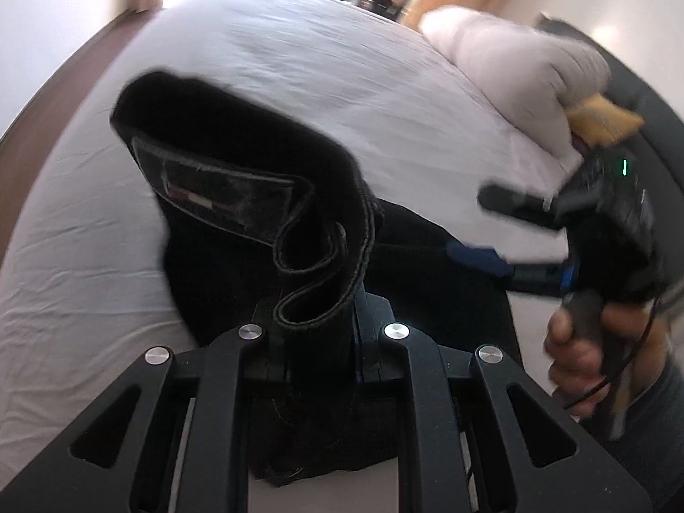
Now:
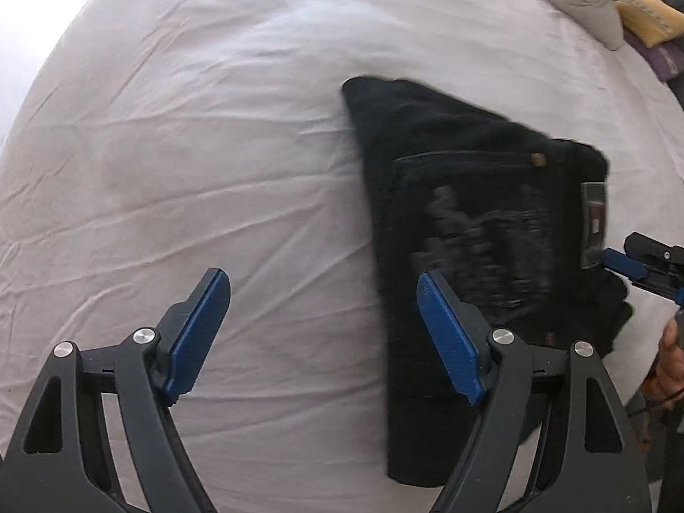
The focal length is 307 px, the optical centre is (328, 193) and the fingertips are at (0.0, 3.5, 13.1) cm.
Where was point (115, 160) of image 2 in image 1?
[159, 228]
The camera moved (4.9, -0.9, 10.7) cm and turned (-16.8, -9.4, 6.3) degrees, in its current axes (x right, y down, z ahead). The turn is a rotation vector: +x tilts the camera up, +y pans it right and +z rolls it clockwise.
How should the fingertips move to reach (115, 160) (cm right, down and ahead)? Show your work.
Match in image 1: (159, 228)
Lens distortion: too large to triangulate
Depth by eye ≈ 20.3 cm
Right of the camera ≈ -17.2 cm
Down from the camera ≈ -2.7 cm
From the fingertips = (right, down, depth) − fingertips = (-17.2, -2.7, 20.3) − (0.0, 3.5, 13.1) = (-17.2, -6.2, 7.2) cm
If I closed now, would that point be between the fingertips? no
